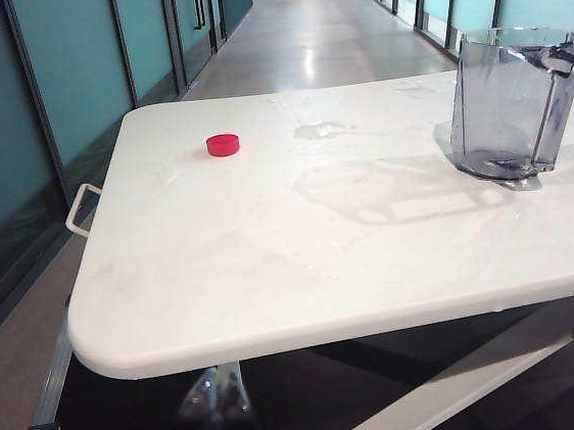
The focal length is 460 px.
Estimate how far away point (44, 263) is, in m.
1.735
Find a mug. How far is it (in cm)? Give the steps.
Location: (514, 100)
Edge pixels: (505, 180), (525, 28)
Size in the image = sqrt((525 - 505)**2 + (180 - 28)**2) = 153 px
True size ~ 11.3 cm
Depth = focal length * true size / size in the image = 460 * 11.3 / 153 = 34.0 cm
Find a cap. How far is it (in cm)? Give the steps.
Location: (223, 143)
Edge pixels: (206, 145), (240, 145)
Size in the image = 240 - 206 = 34 px
True size ~ 3.3 cm
Depth = focal length * true size / size in the image = 460 * 3.3 / 34 = 44.6 cm
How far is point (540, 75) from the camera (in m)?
0.300
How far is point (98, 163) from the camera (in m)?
2.257
